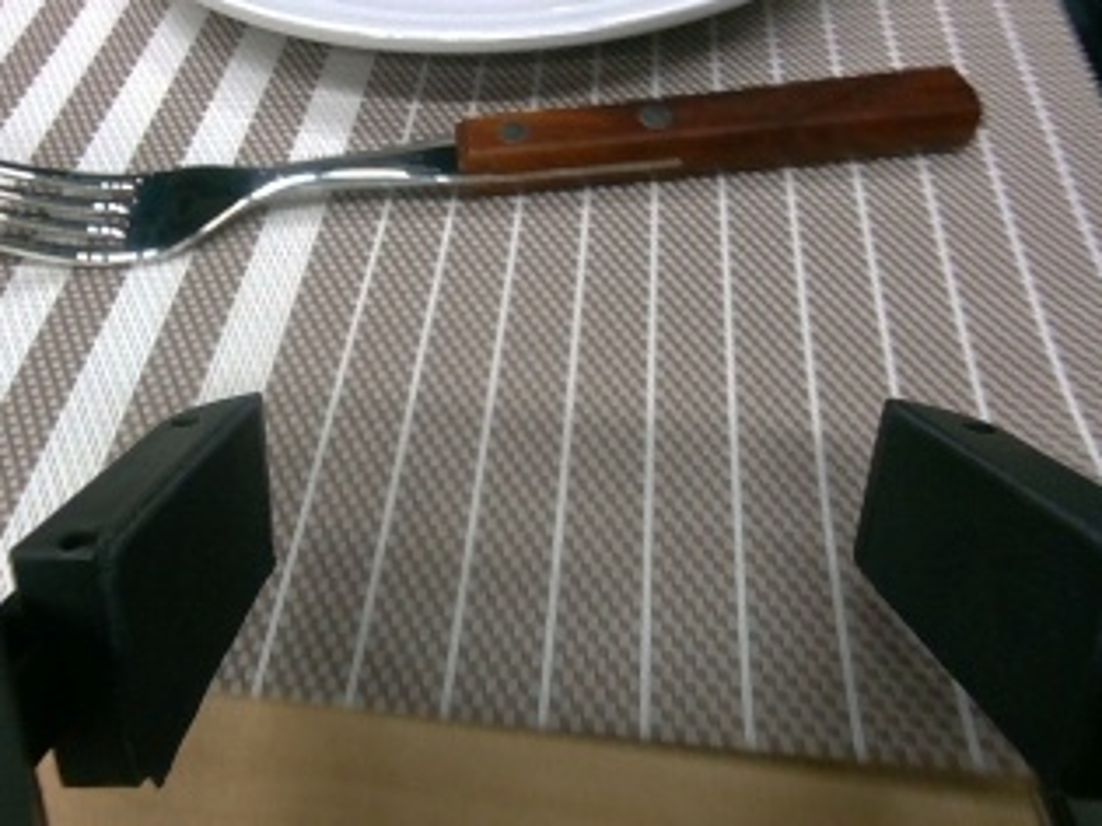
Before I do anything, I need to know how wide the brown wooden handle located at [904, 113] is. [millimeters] 14
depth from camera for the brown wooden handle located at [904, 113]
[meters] 0.140
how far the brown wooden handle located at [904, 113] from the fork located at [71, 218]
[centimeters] 16.0
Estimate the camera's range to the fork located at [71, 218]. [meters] 0.149
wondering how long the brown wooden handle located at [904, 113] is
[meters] 0.097
